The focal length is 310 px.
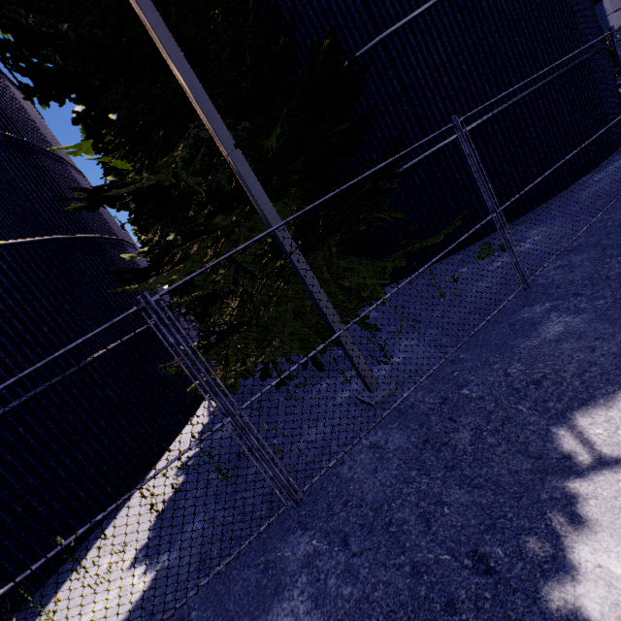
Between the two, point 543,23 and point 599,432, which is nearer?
point 599,432

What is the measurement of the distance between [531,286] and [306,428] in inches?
185

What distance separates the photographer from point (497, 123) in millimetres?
8555

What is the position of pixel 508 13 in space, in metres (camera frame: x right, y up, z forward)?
(5.21, 7.81, 8.16)

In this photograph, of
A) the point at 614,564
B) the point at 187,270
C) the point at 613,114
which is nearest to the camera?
the point at 614,564

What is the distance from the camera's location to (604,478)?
8.96 ft

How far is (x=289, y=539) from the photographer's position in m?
3.56

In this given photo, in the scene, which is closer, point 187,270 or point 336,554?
point 336,554

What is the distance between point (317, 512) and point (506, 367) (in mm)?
3046

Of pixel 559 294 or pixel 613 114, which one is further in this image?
pixel 613 114

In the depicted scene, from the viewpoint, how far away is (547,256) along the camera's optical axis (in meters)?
6.15

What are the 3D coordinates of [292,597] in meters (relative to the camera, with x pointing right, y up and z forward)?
(-0.17, -2.75, 2.98)

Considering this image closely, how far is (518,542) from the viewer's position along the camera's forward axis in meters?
2.61

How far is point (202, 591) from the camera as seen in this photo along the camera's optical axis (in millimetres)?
3578

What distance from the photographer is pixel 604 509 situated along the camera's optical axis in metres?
2.54

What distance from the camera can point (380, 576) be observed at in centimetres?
276

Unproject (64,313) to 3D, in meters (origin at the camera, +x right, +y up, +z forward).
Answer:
(-5.81, -0.08, 7.34)

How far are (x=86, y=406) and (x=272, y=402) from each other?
4.12 metres

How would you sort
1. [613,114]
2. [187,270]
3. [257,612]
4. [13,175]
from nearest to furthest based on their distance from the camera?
1. [257,612]
2. [187,270]
3. [13,175]
4. [613,114]

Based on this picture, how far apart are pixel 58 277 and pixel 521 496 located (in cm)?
977

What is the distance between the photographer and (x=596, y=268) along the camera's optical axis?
495cm

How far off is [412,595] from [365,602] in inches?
16.2

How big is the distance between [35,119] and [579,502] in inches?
625
